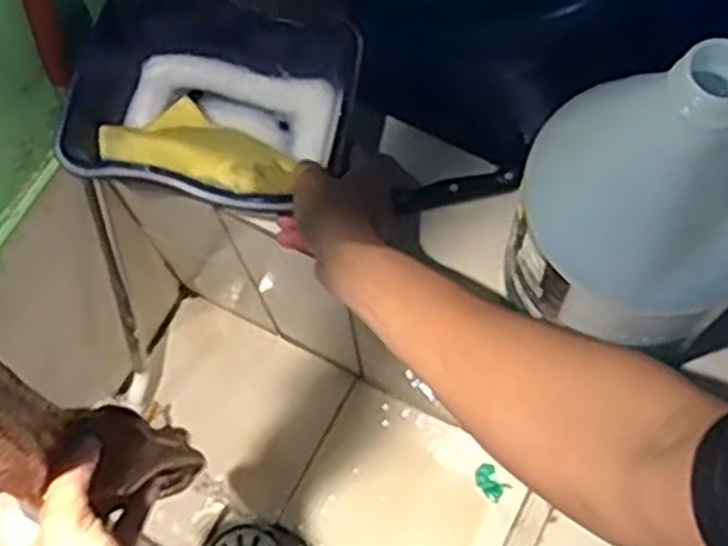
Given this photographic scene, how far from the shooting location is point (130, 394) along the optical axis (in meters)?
0.959

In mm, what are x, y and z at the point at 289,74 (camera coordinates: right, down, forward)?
(-61, -163, 725)

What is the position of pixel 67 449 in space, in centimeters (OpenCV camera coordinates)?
(-15.2, 9.0, 45.9)

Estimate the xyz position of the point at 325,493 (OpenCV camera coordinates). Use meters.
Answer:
(-0.042, 0.244, 0.988)

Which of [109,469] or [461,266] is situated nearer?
[109,469]

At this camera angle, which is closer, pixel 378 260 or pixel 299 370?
pixel 378 260

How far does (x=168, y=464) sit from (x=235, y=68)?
1.078 feet

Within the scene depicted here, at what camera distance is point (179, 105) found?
2.293 ft

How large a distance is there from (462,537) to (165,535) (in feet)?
1.046

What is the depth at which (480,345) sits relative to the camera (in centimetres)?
48.5

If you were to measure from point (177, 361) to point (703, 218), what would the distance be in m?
0.721

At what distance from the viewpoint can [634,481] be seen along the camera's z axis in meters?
0.400

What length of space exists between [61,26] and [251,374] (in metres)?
0.491

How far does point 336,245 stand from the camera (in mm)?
557

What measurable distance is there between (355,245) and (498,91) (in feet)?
0.687

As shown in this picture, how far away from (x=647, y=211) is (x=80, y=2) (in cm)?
46.2

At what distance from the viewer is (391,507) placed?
0.965 meters

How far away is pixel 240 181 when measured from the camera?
61.3cm

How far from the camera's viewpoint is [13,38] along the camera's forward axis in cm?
64.5

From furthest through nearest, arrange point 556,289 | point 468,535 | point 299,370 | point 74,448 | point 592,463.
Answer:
point 299,370, point 468,535, point 556,289, point 74,448, point 592,463

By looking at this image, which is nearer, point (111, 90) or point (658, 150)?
point (658, 150)

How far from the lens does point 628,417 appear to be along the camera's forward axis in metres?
0.417

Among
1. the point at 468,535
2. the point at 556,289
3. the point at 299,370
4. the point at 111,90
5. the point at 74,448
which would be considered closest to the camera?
the point at 74,448
